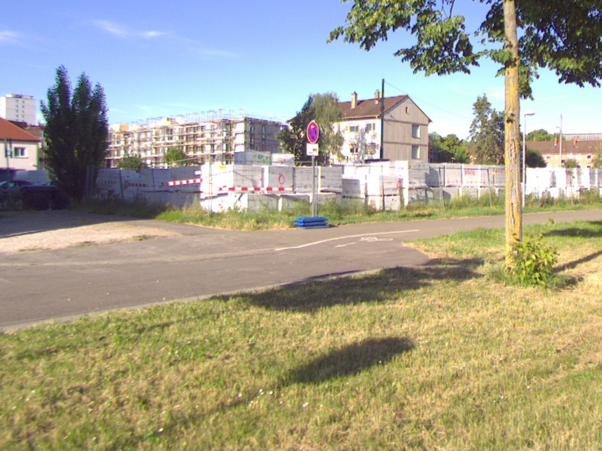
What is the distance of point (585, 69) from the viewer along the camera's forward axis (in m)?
9.11

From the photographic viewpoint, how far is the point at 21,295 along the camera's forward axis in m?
8.05

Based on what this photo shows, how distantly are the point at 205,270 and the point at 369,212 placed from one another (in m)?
12.1

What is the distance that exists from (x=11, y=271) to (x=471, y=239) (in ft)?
30.6

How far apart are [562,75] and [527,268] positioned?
385 cm

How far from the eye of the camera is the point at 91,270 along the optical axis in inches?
421

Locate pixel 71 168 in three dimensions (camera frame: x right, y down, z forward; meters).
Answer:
(-10.51, -2.56, 29.44)

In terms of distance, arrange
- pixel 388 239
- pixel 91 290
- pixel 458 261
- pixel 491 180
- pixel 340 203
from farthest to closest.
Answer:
pixel 491 180
pixel 340 203
pixel 388 239
pixel 458 261
pixel 91 290

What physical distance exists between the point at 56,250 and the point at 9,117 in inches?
3002

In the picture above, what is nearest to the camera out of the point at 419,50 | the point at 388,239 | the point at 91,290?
the point at 91,290

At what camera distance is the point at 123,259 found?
12.1 metres

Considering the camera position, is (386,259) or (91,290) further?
(386,259)

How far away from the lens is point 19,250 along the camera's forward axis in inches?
548

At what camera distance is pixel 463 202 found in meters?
25.6

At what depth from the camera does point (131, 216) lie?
20.6m

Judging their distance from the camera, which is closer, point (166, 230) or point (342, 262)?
point (342, 262)

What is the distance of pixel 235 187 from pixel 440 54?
427 inches

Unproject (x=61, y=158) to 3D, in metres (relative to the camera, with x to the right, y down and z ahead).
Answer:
(-11.01, -3.07, 29.58)

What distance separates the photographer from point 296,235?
15318 millimetres

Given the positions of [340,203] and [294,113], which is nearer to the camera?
[340,203]

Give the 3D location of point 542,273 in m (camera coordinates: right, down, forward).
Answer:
(3.31, 0.65, 8.13)

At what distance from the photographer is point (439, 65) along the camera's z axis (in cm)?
938

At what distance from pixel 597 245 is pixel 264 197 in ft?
33.8
